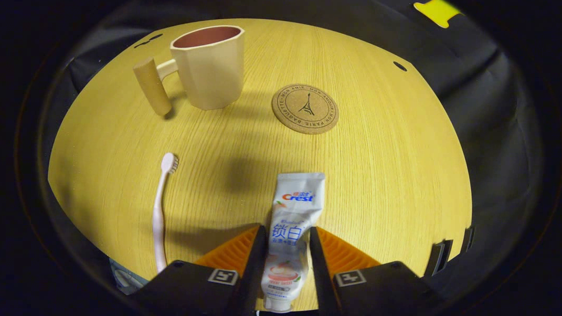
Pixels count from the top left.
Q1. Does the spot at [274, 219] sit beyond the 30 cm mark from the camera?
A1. No

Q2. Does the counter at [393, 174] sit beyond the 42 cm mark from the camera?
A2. No

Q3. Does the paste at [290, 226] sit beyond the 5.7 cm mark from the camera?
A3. Yes

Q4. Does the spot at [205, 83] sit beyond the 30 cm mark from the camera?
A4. No

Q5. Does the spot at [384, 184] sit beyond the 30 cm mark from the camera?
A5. No

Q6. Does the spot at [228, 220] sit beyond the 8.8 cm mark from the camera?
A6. Yes

